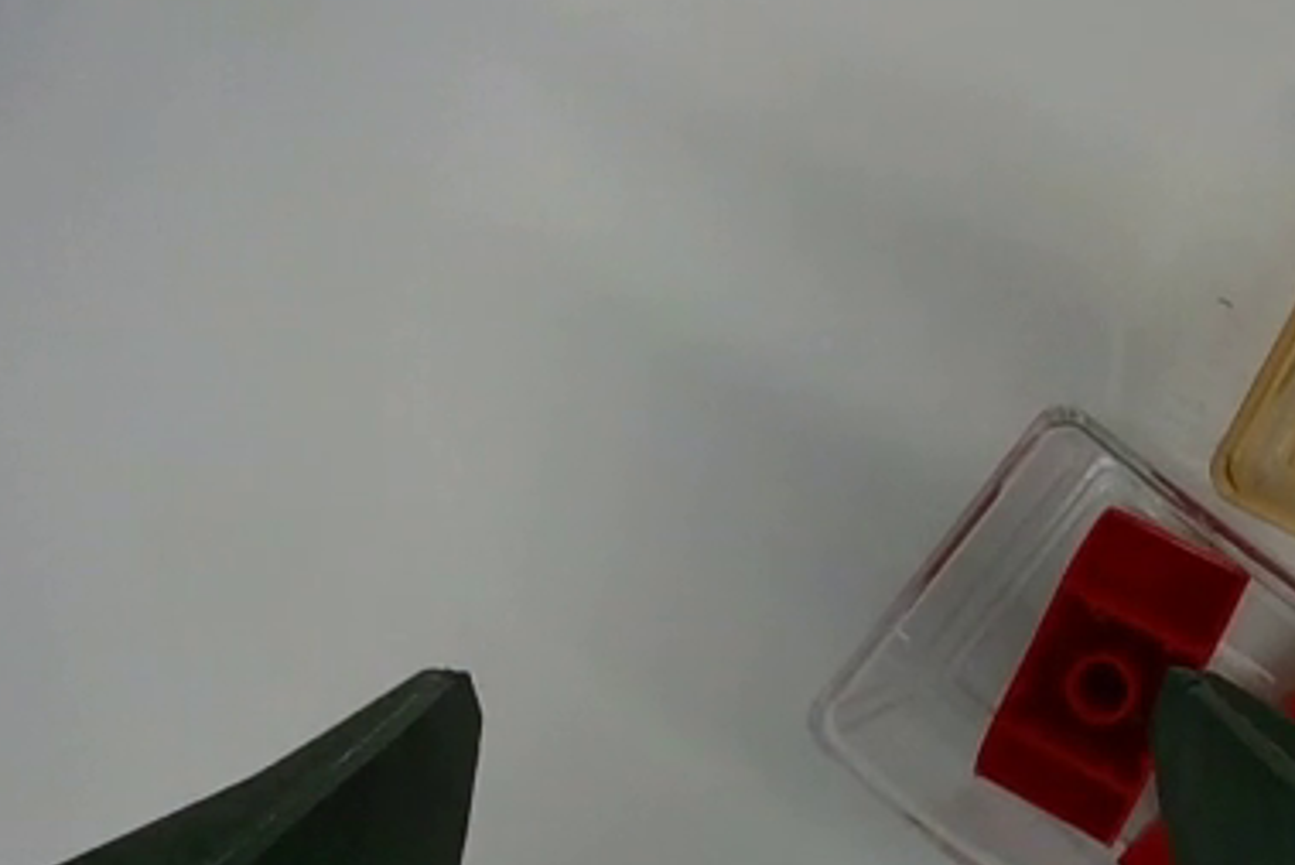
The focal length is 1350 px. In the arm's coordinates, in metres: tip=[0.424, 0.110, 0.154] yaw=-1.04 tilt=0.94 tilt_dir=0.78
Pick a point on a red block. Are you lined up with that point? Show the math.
Red block: pixel (1142, 603)
Spot straight below the gripper: (1017, 641)
Gap right in the picture ≈ 0.024 m
Gap up in the picture ≈ 0.008 m
Picture right, in the arm's axes = (cos(yaw), sin(yaw)) = (cos(-1.04), sin(-1.04)) = (0.506, -0.862)
Picture up, in the arm's axes = (-sin(yaw), cos(yaw)) = (0.862, 0.506)
Move = gap right * picture right + gap up * picture up = 0.024 * (0.506, -0.862) + 0.008 * (0.862, 0.506) = (0.019, -0.017) m
Goal = tip + move = (0.424, 0.110) + (0.019, -0.017) = (0.443, 0.093) m
Distance to move = sqrt(0.019^2 + (-0.017)^2) = 0.025 m
Lined up (within 0.02 m)? 0.025 >= 0.02, so no
